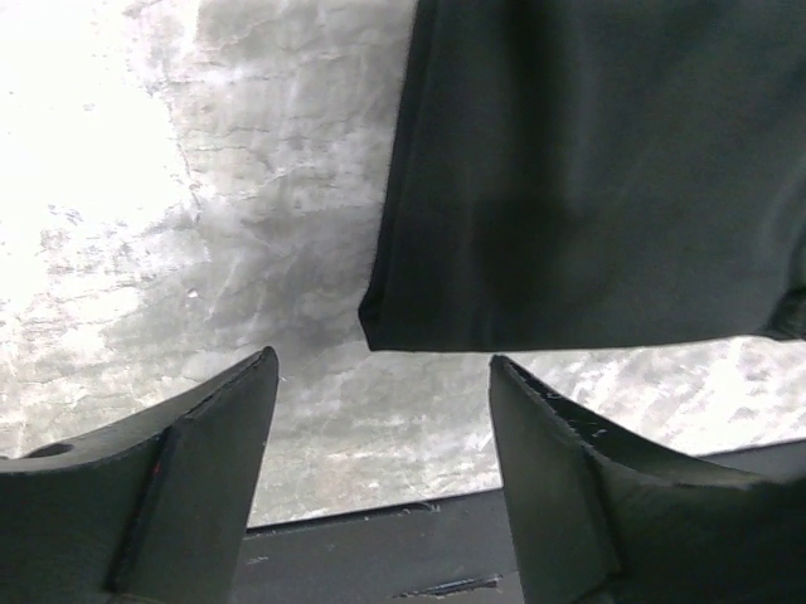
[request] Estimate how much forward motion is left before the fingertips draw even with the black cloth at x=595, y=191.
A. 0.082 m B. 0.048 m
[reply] B. 0.048 m
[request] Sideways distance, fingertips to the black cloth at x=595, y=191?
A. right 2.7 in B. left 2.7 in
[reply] A. right 2.7 in
